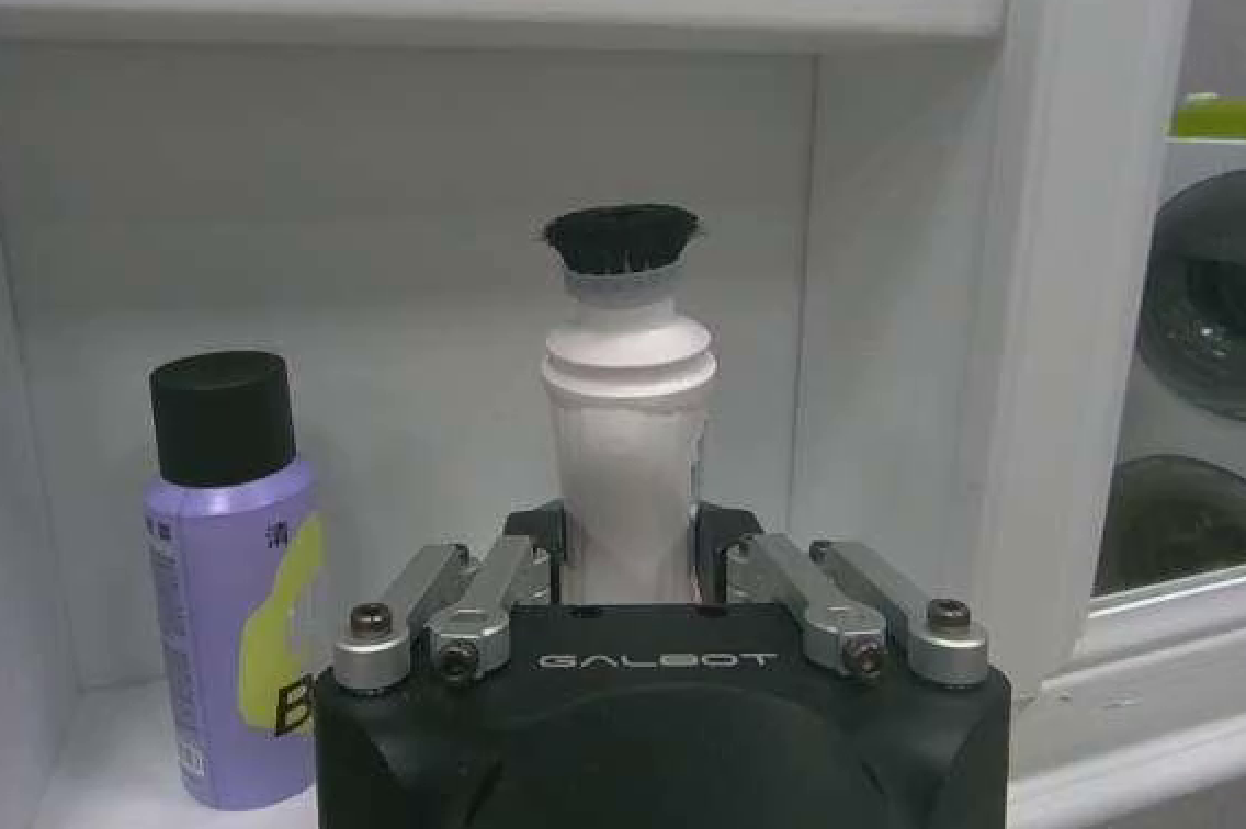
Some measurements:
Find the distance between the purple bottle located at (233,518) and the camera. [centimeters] 21 cm.
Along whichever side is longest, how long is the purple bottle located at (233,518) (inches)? 5 in.
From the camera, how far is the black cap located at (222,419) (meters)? 0.21 m.
